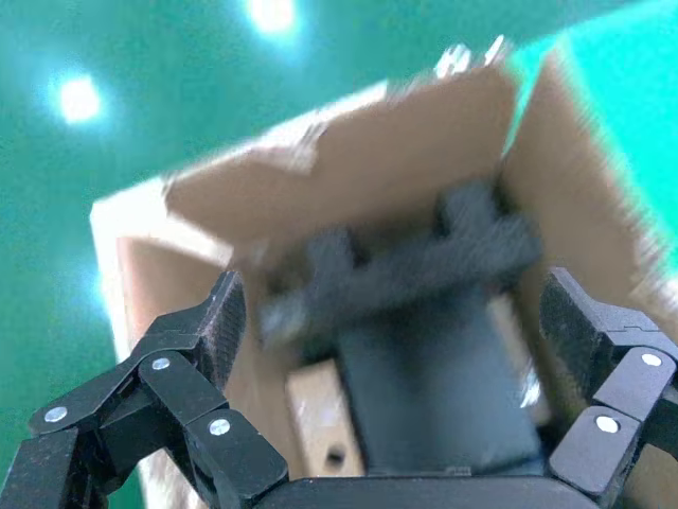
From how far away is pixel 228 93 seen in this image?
1.789 feet

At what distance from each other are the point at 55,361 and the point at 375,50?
497 millimetres

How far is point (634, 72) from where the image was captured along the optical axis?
479 millimetres

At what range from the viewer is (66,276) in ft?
1.731

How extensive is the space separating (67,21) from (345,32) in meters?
0.352

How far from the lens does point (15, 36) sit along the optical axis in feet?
1.961

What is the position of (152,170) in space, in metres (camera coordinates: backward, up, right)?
(-0.541, 0.097, -0.214)

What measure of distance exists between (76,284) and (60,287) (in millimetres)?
19

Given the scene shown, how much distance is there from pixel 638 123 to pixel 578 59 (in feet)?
0.311

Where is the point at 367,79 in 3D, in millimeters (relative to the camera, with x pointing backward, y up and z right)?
(-529, 201, 33)

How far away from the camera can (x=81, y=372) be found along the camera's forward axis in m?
0.503

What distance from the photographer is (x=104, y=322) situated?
1.679 feet

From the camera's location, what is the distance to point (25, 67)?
1.926ft

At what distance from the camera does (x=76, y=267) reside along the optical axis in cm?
52.8
